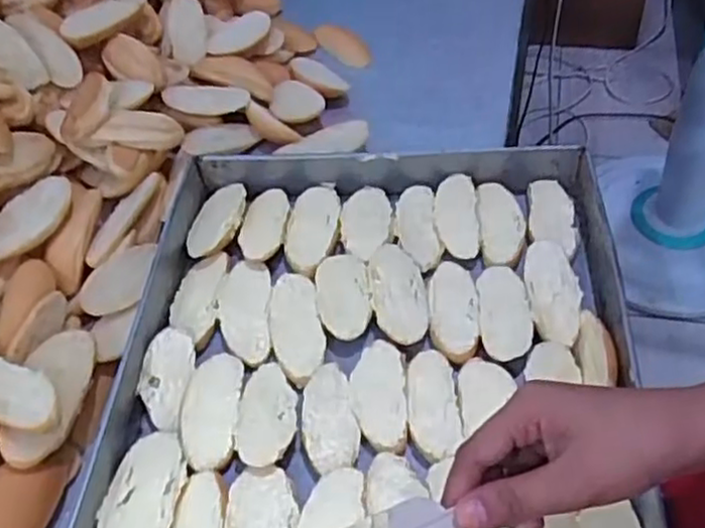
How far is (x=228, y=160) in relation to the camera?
657 millimetres

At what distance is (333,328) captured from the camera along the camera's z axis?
55.7 centimetres

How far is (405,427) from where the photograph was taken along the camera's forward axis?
1.666ft

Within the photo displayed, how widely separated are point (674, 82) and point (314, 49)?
116.2 cm

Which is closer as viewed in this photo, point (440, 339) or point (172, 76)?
point (440, 339)

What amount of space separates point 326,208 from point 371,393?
188 millimetres

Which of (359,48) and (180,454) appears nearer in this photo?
(180,454)

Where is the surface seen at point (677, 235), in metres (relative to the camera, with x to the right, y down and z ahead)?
(0.607, -0.053, 1.291)

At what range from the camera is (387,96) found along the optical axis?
770mm

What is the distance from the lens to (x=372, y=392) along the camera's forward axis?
0.528 metres

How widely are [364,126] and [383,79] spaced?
11.3 centimetres

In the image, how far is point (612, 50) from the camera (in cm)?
167.5

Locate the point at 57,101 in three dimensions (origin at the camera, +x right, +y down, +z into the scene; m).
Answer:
(-0.294, -0.164, 0.712)

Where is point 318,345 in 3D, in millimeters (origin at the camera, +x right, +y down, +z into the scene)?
(-26, 63, 562)

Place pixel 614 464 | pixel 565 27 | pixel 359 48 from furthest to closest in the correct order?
pixel 565 27
pixel 359 48
pixel 614 464

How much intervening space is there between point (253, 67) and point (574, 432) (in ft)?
1.795

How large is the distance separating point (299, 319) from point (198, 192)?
0.544 ft

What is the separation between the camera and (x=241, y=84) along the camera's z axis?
2.424 ft

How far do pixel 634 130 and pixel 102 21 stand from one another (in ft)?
3.914

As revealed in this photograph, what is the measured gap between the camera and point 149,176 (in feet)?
2.150

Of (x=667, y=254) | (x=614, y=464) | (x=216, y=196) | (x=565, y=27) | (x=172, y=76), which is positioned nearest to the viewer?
(x=614, y=464)

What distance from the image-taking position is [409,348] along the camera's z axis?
0.545 metres

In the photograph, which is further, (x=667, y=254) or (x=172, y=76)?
(x=667, y=254)
